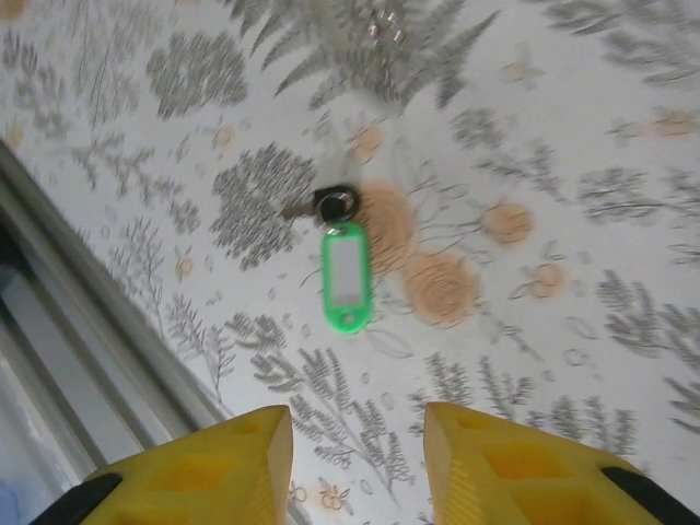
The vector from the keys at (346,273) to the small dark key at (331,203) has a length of 1.3 inches.
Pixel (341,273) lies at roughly 7.6 inches from the camera.
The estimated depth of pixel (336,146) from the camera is 8.0 inches.
